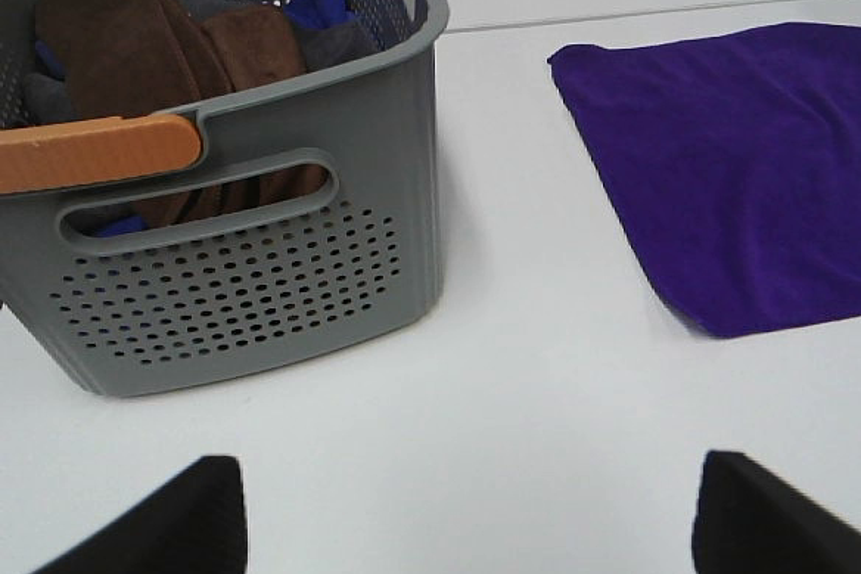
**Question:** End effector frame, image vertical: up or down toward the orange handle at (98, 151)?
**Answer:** Up.

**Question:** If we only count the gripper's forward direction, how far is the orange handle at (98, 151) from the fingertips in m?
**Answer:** About 0.188 metres.

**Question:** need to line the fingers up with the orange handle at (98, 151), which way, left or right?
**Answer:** Left.

